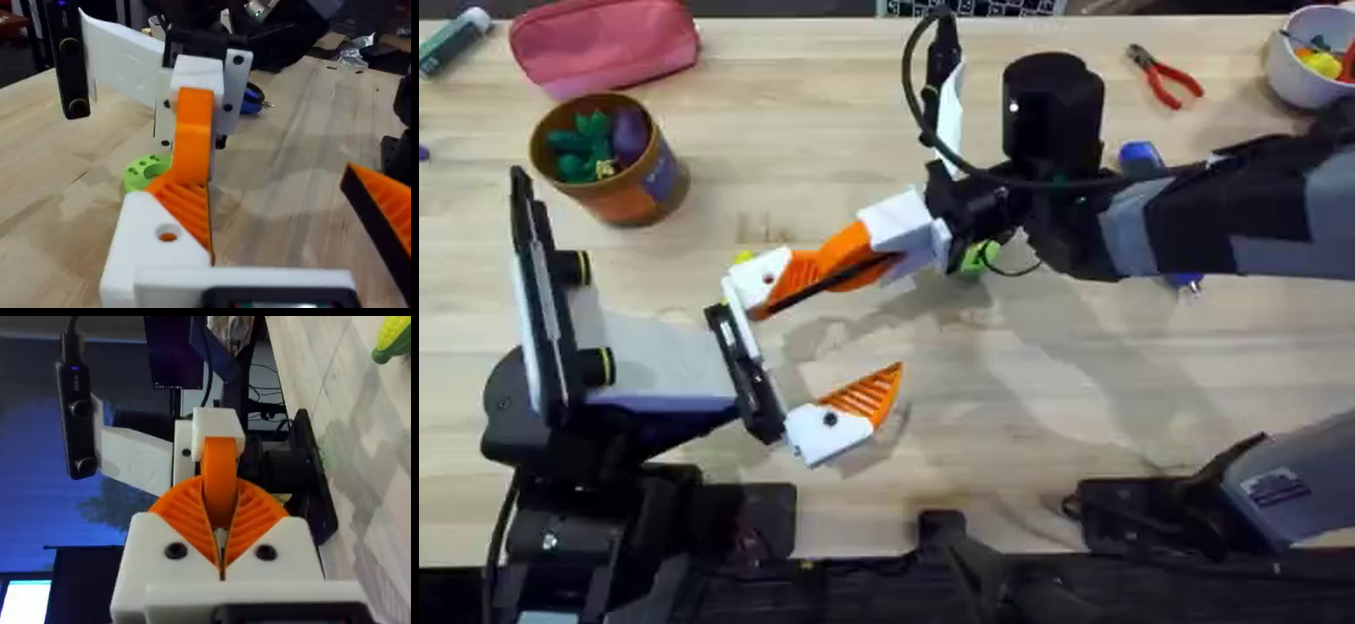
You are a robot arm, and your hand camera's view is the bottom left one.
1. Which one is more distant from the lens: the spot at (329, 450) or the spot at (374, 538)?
the spot at (329, 450)
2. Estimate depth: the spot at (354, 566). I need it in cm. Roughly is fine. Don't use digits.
thirty-four centimetres
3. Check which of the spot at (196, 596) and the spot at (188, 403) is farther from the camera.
the spot at (188, 403)
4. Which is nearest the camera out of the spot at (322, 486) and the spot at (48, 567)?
the spot at (322, 486)
